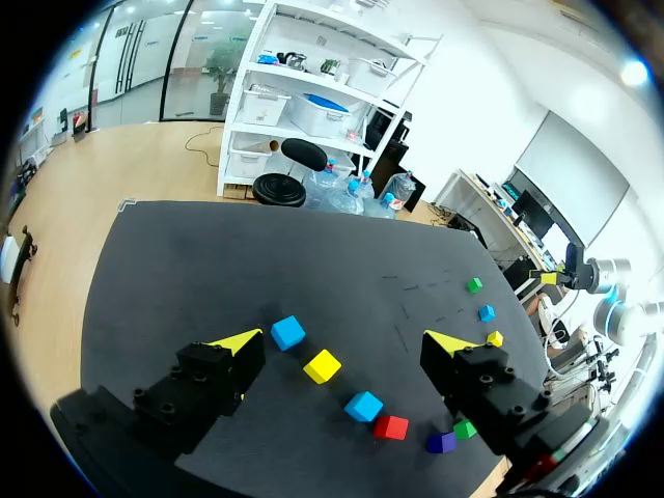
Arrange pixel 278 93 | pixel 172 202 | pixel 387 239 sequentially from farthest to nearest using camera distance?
pixel 278 93
pixel 387 239
pixel 172 202

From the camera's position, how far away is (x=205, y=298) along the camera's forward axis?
0.816 ft

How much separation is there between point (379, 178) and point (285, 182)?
1.04 m

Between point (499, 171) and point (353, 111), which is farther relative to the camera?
point (499, 171)

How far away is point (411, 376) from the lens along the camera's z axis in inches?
11.56

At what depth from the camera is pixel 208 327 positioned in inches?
8.88

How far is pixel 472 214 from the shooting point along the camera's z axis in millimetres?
3095

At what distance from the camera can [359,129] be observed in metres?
1.82

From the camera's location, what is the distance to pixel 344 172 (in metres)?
1.63

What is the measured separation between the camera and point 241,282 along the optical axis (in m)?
0.29

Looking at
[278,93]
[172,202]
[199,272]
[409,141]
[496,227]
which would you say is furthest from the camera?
[496,227]

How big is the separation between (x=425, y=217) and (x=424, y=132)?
1052mm

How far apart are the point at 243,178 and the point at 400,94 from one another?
68.61 inches

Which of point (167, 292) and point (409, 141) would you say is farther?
point (409, 141)

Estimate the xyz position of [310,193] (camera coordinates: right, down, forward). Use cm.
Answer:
(-20.9, -40.0, 140.1)

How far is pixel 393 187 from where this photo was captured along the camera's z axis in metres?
2.14

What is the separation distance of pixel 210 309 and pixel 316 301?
158 mm

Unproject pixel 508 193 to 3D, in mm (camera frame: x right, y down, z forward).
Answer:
(2587, -937, 2574)

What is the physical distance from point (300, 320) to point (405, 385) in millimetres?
188

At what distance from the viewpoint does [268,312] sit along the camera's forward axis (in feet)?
0.91

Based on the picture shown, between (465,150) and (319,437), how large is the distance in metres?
3.22

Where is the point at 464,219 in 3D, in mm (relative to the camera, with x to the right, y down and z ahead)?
(1709, -482, 2700)

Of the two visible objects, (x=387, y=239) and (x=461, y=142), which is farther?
(x=461, y=142)
